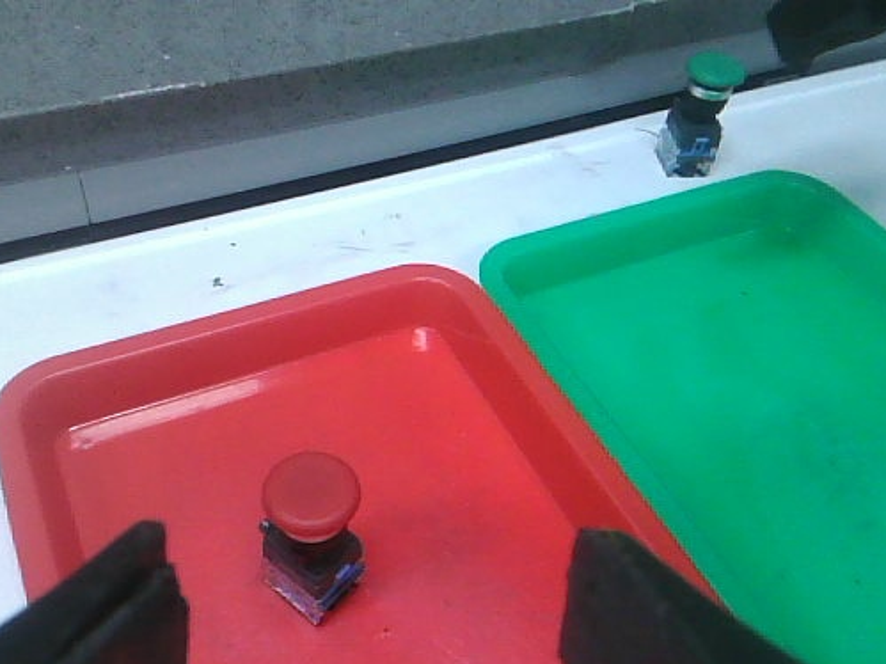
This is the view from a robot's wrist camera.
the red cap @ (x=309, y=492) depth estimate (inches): 13.1
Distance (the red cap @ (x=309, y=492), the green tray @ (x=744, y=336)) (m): 0.309
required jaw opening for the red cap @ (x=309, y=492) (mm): 36
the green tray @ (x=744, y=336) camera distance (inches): 20.3
